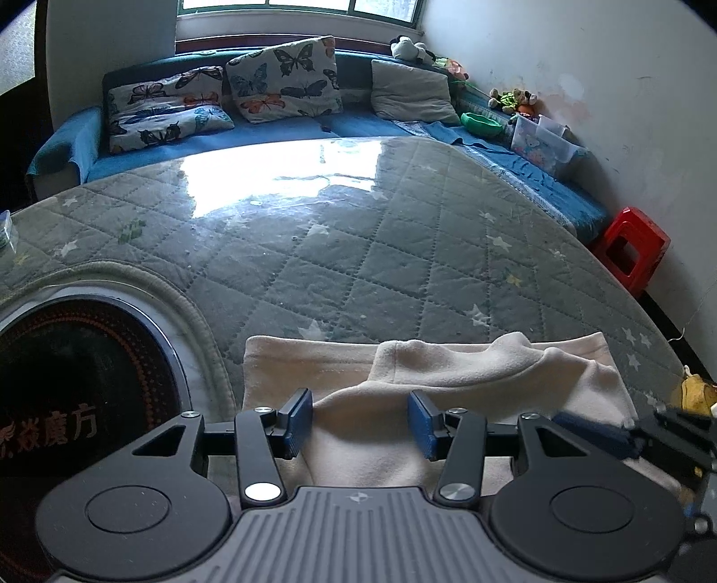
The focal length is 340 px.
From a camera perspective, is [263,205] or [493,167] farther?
[493,167]

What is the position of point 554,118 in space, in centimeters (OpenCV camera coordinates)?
(124.9, -127.2, 159.3)

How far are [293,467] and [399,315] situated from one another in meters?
0.133

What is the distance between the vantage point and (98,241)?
9.30 inches

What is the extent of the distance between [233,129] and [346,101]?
0.805 metres

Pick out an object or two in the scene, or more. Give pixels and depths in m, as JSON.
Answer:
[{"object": "cream garment", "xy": [448, 381], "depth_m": 0.176}, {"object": "quilted table cover", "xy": [359, 251], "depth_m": 0.276}]

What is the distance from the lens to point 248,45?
1519 millimetres

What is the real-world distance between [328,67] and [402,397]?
194.2 centimetres

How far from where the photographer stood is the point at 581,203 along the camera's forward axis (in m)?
1.394

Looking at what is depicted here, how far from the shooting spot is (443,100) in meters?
1.844

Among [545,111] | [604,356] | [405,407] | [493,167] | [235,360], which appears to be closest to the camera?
[405,407]

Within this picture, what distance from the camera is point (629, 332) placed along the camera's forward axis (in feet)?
0.917

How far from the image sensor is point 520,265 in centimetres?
31.2

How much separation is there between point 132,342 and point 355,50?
2.484 m

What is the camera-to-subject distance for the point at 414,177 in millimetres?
400

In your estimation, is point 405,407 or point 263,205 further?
point 263,205

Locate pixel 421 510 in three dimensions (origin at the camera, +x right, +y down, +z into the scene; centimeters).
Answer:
(1.2, 3.8, 5.6)

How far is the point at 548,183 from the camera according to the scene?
145.3 cm
